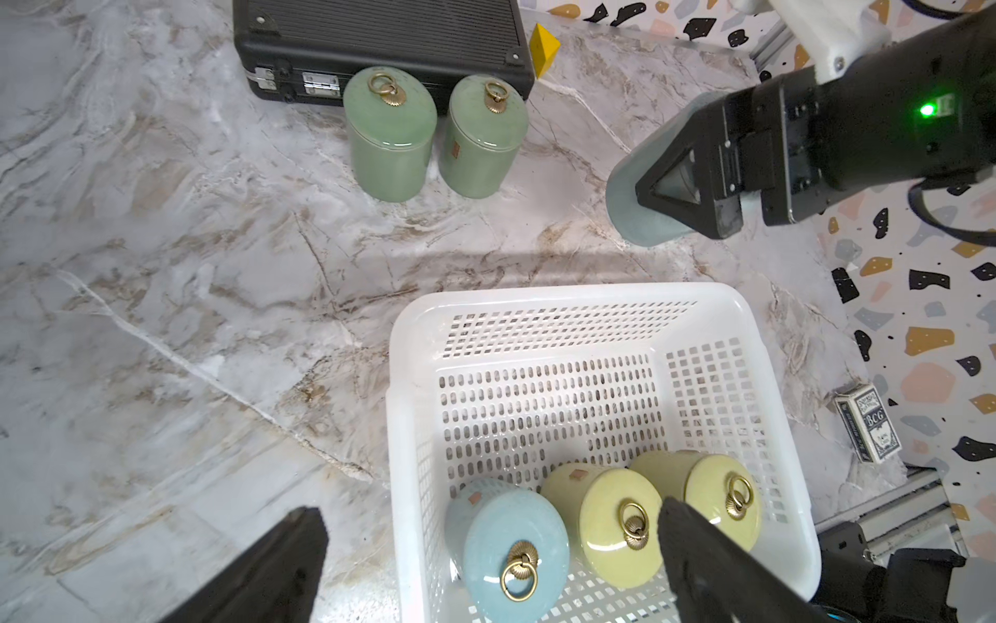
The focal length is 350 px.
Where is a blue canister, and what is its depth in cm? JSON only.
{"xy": [506, 533], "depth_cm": 23.9}
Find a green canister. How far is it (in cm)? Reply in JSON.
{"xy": [389, 105], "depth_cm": 29.4}
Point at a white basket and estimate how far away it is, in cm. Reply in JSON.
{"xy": [537, 379], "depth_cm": 37.0}
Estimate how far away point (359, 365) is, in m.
0.33
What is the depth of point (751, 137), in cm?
17.9
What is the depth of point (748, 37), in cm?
65.3
